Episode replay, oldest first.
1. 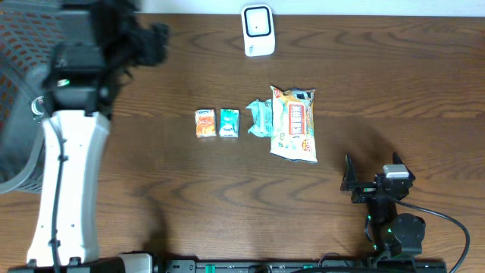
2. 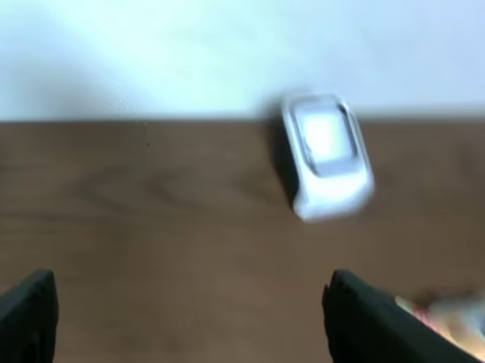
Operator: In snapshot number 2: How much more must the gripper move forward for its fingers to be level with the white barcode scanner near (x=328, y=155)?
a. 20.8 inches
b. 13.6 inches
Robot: b. 13.6 inches
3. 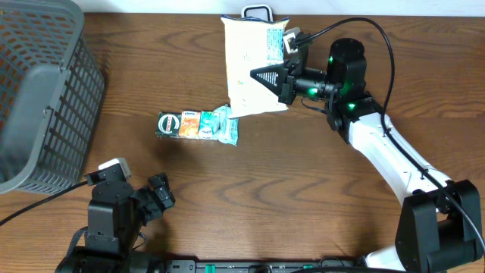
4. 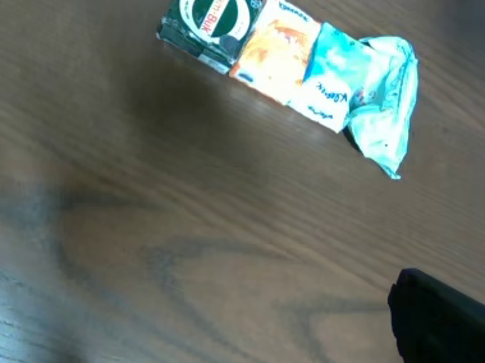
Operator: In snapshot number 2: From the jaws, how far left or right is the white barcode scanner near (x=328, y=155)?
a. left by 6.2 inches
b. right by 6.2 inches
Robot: b. right by 6.2 inches
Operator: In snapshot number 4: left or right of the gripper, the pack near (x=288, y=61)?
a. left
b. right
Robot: b. right
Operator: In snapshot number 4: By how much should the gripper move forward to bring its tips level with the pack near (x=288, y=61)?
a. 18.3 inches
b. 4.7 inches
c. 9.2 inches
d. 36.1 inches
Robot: c. 9.2 inches
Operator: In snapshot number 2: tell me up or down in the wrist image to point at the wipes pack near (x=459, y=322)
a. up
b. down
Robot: b. down
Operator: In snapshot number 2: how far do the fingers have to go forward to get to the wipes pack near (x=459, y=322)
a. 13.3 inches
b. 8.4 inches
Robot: b. 8.4 inches
